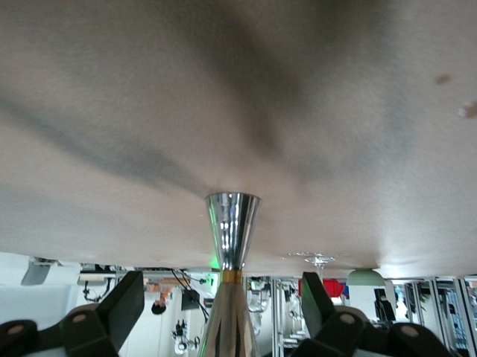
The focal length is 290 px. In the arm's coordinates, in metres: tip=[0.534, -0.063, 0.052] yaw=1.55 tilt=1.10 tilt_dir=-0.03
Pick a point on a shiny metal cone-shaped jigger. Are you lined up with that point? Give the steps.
Shiny metal cone-shaped jigger: pixel (229, 338)
Where the gripper would land, going straight down: (222, 290)
Offset right in the picture ≈ 0.003 m
Offset up in the picture ≈ -0.004 m
Picture right, in the arm's axes = (cos(yaw), sin(yaw)) = (cos(1.55), sin(1.55)) = (0.021, 1.000)
Picture up, in the arm's axes = (-sin(yaw), cos(yaw)) = (-1.000, 0.021)
Move = offset right * picture right + offset up * picture up = 0.003 * (0.021, 1.000) + (-0.004) * (-1.000, 0.021) = (0.004, 0.003) m
Goal = tip + move = (0.534, -0.063) + (0.004, 0.003) = (0.538, -0.060) m
Length of the move = sqrt(0.004^2 + 0.003^2) = 0.005 m
Lined up (within 0.02 m)? 0.005 < 0.02, so yes
